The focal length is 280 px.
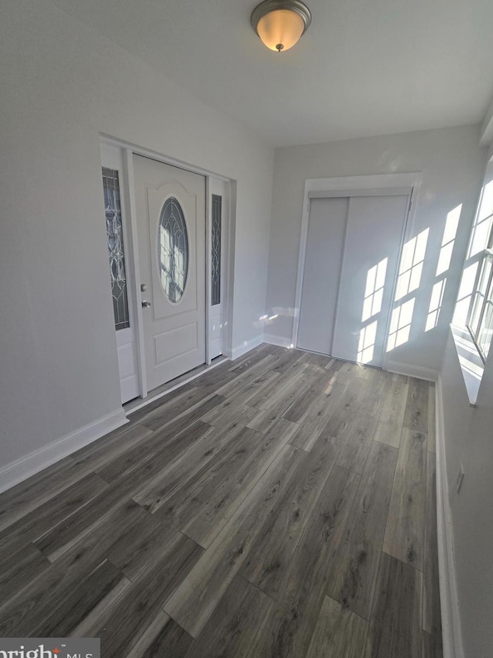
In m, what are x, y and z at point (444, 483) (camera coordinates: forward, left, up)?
(1.79, -1.25, -0.96)

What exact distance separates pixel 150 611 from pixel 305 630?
0.62 meters

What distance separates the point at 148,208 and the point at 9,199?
40.7 inches

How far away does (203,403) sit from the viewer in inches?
106

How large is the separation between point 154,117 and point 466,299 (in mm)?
3168

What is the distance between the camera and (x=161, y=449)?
210 centimetres

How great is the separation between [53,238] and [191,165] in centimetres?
143

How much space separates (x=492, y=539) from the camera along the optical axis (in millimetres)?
922

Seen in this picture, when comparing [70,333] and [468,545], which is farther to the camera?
[70,333]

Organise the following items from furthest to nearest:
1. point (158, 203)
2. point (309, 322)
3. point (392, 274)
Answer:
point (309, 322)
point (392, 274)
point (158, 203)

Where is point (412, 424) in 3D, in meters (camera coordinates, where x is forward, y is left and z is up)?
(2.46, -1.44, -0.82)

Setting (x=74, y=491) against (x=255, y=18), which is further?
(x=74, y=491)

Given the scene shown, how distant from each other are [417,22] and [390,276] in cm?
221

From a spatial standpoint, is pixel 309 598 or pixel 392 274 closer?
pixel 309 598

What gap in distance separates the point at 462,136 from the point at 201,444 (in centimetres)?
368

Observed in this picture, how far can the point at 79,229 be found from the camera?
1.83 m

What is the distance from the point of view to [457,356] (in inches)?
83.8

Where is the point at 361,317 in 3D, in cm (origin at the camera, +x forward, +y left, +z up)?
(353, -144, 15)

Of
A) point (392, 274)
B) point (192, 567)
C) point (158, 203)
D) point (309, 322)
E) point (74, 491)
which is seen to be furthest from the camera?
point (309, 322)

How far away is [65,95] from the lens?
1610mm

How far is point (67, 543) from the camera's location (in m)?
1.45

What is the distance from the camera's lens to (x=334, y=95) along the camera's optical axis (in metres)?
2.25

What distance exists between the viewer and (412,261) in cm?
311
